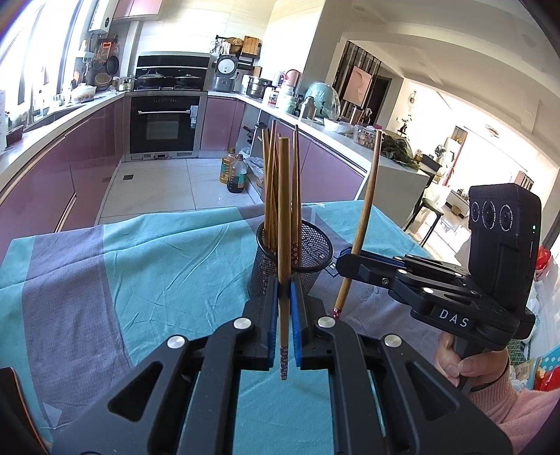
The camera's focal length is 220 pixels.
Input: From this vantage point, how far off is the spot at (414, 101), in metres? A rough figure will do. Leave out the unit.
Output: 3.5
Input: Do you have the cloth-covered table in sight? Return a boolean.
Output: true
